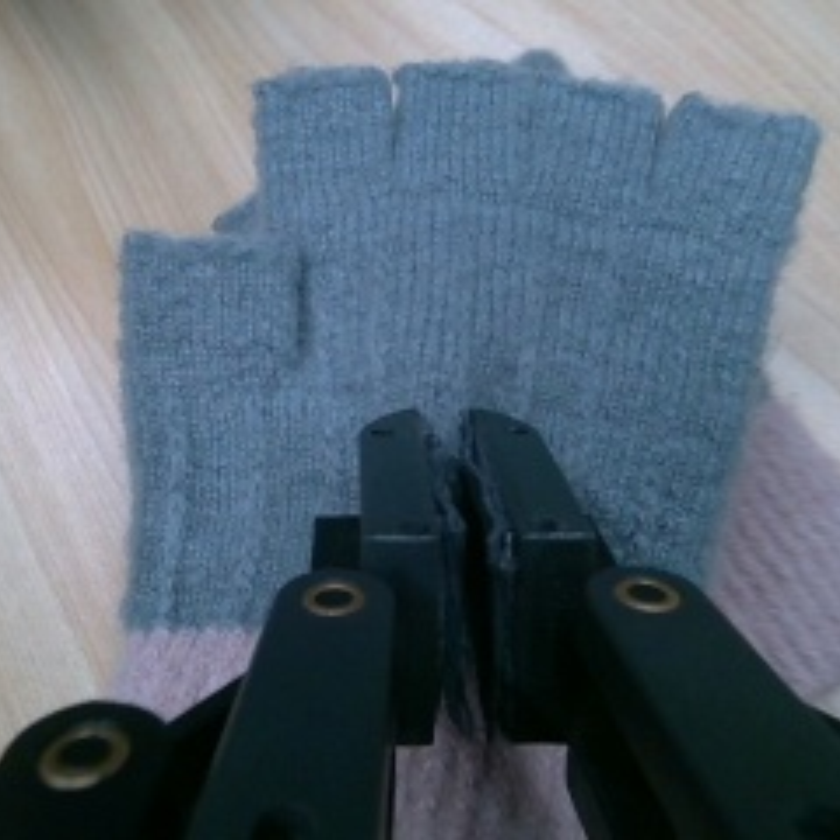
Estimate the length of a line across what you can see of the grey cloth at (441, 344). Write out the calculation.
Actual size ≈ 9.6 cm
Edge pixels: (127, 344), (761, 344)
Apparent size = 761 − 127 = 634 px
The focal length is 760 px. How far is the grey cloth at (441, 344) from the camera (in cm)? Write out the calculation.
Depth = focal length × actual size / apparent size = 760 × 9.6 / 634 = 11.5 cm
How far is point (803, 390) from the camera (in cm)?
16.1
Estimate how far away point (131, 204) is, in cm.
18.9
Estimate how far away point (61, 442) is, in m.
0.173
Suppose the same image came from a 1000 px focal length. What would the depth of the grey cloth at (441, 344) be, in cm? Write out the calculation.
Depth = focal length × actual size / apparent size = 1000 × 9.6 / 634 = 15.1 cm
